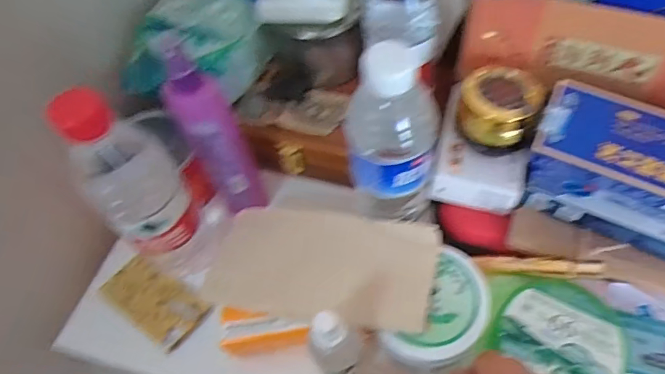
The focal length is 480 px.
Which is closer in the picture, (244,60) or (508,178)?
(508,178)

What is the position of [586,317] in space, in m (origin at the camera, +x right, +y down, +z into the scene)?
(0.197, 0.101, 0.350)

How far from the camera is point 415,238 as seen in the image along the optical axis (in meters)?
0.380

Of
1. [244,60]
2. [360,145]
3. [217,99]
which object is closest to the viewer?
[360,145]

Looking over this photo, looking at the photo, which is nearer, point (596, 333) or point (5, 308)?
point (596, 333)

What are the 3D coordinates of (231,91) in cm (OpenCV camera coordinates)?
(-9.0, -8.7, 45.5)

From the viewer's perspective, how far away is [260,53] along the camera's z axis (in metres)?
0.494

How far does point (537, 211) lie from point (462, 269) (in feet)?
0.267

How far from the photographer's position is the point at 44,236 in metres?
0.513

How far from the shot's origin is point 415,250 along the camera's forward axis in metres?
0.375

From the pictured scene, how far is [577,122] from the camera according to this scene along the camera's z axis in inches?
13.57

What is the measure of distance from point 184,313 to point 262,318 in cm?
10.2

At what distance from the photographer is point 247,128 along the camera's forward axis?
0.462m

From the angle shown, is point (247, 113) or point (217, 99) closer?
point (217, 99)

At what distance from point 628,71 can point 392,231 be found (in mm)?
225

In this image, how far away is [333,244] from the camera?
15.81 inches

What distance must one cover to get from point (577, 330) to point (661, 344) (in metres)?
0.106

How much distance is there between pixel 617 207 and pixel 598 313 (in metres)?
0.085

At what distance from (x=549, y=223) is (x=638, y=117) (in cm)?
10.6

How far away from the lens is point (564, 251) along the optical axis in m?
0.369

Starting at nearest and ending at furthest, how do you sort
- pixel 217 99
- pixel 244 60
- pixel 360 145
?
1. pixel 360 145
2. pixel 217 99
3. pixel 244 60

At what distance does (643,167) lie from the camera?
0.327m

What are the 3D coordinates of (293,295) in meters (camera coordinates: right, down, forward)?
(-0.029, 0.087, 0.387)
